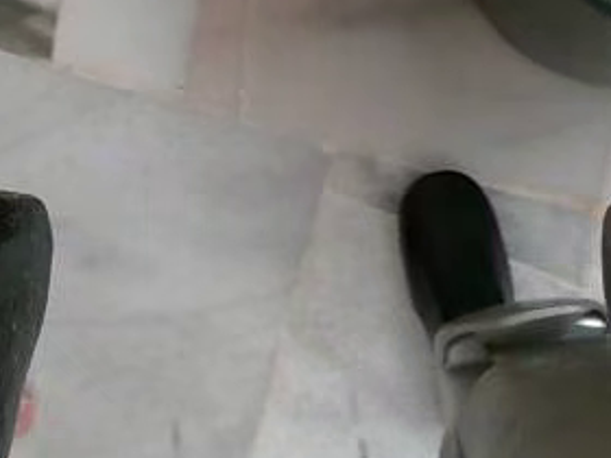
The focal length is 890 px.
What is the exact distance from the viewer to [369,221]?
657mm

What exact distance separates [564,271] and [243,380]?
0.807 feet

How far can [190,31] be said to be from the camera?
0.670 metres

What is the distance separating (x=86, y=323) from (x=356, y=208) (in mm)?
224

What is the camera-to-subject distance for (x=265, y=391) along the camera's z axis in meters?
0.657

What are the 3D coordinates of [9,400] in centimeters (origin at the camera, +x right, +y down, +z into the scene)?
(-3.1, 1.8, 9.3)

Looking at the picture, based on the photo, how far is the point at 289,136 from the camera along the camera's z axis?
2.181 ft

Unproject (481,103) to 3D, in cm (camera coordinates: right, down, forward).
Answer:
(12.9, -9.3, 65.2)

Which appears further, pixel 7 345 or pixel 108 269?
pixel 108 269

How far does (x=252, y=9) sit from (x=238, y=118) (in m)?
0.085

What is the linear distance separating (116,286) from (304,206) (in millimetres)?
156

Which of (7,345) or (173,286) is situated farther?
(173,286)

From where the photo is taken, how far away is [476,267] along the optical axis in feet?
2.045

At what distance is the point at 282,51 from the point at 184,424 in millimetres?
290

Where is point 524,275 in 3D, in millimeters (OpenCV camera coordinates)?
(157, 33, 647)

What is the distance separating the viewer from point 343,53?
0.661m

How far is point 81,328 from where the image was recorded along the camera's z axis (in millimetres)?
674

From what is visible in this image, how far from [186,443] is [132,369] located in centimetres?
6.8

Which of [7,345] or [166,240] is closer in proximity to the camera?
[7,345]

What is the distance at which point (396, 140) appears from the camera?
25.88 inches

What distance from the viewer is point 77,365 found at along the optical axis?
67.3 cm
